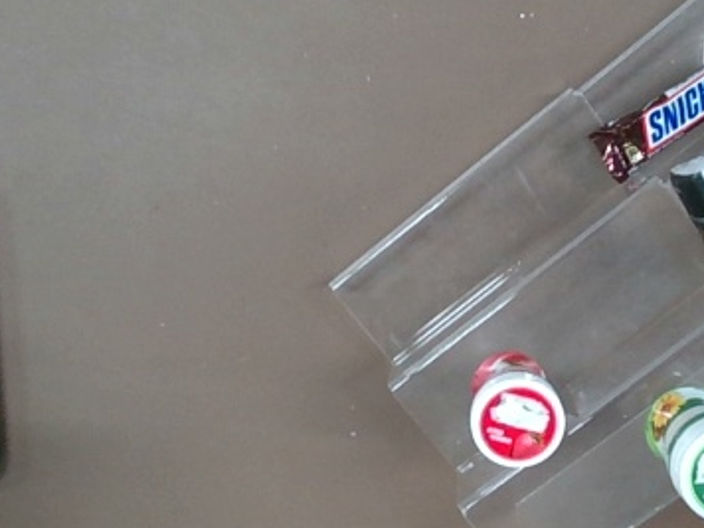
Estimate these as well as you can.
Query: Find the real distance, not the image one, between pixel x=22, y=147 and pixel x=590, y=463. [centimetres]
Result: 46.2
Query: If I'm looking through this camera, how far away is pixel x=95, y=127 (centimetres)?
Result: 60.4
Query: What's the range from the camera to pixel x=117, y=127 (centimetres)?
Result: 60.2
Query: Between pixel x=95, y=127 and pixel x=117, y=127, how far is it (centimetres)?
Result: 1.5
Query: Quick one: depth of pixel x=590, y=463 (centimetres)?
Result: 52.0
Query: What distance separates pixel x=91, y=38 from the camera (centimetres)?
Result: 59.7
